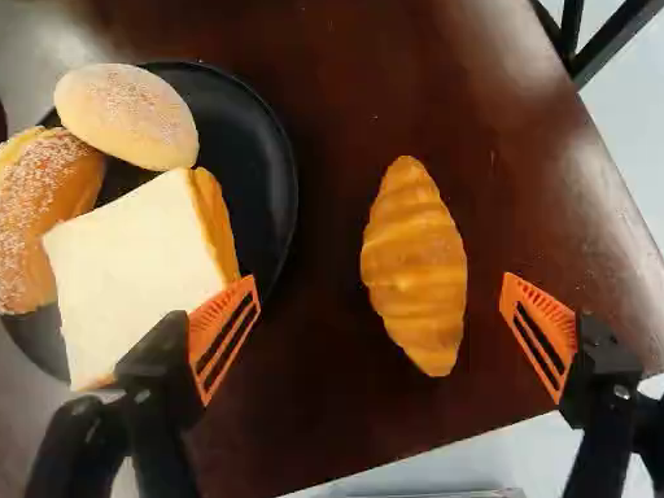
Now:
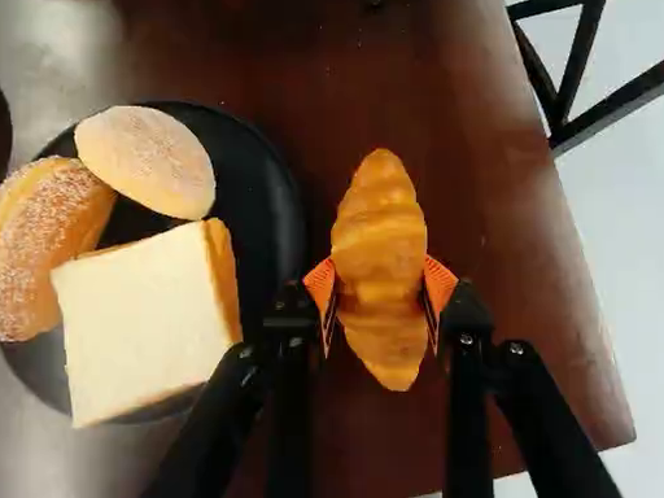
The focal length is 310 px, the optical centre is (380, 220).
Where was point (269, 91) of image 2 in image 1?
[247, 43]
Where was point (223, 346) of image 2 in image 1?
[215, 286]
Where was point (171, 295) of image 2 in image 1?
[158, 240]
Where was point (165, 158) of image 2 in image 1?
[140, 104]
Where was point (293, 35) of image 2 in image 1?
out of view
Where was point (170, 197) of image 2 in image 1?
[150, 145]
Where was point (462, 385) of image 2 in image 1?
on the gripper
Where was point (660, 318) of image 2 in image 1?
out of view
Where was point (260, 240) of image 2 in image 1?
[251, 188]
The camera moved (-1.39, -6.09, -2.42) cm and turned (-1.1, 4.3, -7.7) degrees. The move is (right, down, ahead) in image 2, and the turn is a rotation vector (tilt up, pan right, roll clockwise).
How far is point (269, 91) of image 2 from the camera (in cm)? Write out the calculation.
In image 1: (247, 43)
Lens distortion: small
Corrected for the turn = (247, 43) rotated by (1.1, -4.3, 7.7) degrees = (244, 10)
Shift in y = 10 - 91 = -81 px
Pixels from centre = 10 - 220 = -210 px
Depth = (focal length * move down - pixels from centre * move ahead) / shift = (310 * (-6.09) - (-210) * (-2.42)) / (-81) = (-1887.9 - 508.2) / (-81) = -2396.1 / (-81) = 29.6 cm
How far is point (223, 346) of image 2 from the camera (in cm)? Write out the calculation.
In image 1: (215, 286)
Lens distortion: small
Corrected for the turn = (215, 286) rotated by (1.1, -4.3, 7.7) degrees = (177, 257)
Shift in y = 257 - 346 = -89 px
Pixels from centre = 257 - 220 = 37 px
Depth = (focal length * move down - pixels from centre * move ahead) / shift = (310 * (-6.09) - 37 * (-2.42)) / (-89) = (-1887.9 - (-89.54)) / (-89) = -1798.36 / (-89) = 20.2 cm
